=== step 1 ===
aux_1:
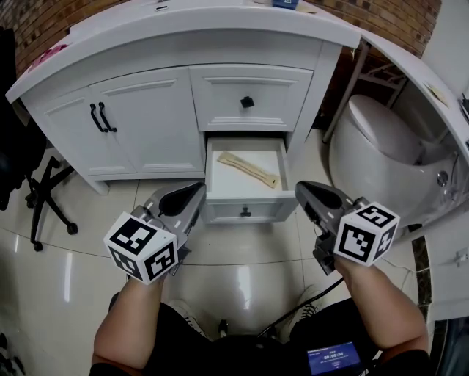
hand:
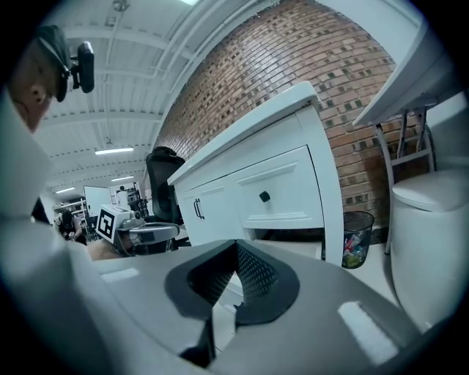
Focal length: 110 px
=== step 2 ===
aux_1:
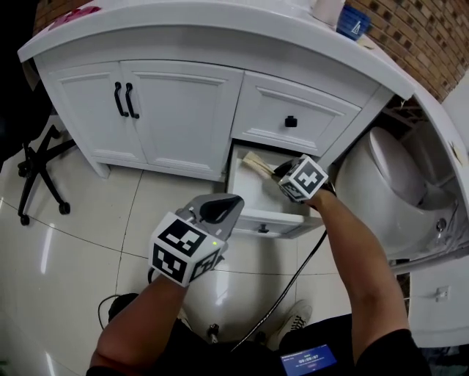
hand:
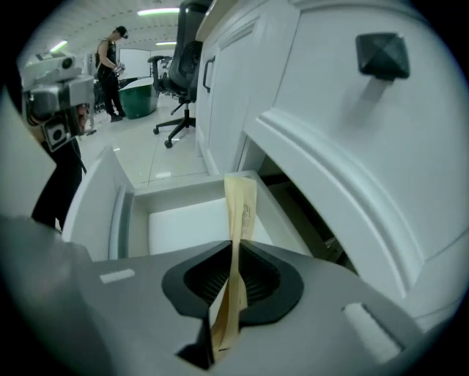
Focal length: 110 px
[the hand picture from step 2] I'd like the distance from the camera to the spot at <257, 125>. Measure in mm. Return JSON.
{"answer_mm": 132}
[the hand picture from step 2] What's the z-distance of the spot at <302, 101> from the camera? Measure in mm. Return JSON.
{"answer_mm": 70}
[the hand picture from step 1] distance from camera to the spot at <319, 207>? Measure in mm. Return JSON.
{"answer_mm": 235}
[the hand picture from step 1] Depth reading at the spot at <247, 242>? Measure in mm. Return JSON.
{"answer_mm": 101}
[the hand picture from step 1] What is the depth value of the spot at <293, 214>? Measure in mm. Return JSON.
{"answer_mm": 288}
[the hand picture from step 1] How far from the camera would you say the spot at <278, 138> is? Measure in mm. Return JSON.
{"answer_mm": 271}
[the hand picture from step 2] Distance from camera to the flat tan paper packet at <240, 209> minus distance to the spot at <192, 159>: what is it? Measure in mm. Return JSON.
{"answer_mm": -664}
